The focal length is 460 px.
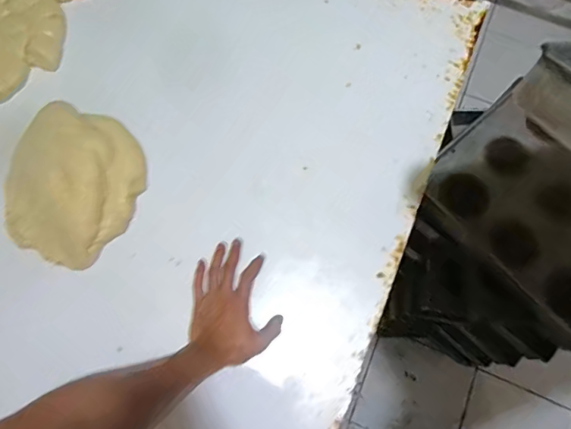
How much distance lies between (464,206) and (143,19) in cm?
68.1

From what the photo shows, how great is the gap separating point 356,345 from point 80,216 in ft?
1.523

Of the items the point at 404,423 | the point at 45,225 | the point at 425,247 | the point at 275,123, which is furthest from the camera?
the point at 404,423

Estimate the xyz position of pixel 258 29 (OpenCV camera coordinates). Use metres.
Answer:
(-0.052, -0.338, 0.828)

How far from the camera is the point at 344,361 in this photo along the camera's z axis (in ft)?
2.253

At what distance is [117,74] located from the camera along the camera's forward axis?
810mm

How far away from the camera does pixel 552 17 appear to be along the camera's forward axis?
173.4 cm

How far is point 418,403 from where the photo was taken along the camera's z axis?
1.432 metres

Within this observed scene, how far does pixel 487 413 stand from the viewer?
4.585 ft

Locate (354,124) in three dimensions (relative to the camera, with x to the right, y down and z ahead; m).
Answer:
(0.114, -0.154, 0.789)

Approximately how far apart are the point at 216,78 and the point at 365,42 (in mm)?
277

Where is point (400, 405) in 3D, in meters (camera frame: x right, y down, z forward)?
(0.337, 0.572, 1.437)

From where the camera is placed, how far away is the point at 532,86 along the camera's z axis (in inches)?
17.39

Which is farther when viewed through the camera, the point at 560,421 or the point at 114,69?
the point at 560,421

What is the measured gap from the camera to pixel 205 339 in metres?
0.629

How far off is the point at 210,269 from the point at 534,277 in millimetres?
581

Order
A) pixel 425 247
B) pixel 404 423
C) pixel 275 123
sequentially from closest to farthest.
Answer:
pixel 275 123
pixel 425 247
pixel 404 423

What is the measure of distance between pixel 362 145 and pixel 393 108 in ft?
0.288

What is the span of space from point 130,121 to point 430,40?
1.821ft

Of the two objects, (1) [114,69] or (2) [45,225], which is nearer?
(2) [45,225]

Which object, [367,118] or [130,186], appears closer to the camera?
[130,186]

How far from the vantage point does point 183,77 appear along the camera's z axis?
31.78 inches

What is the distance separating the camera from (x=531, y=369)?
1.419m
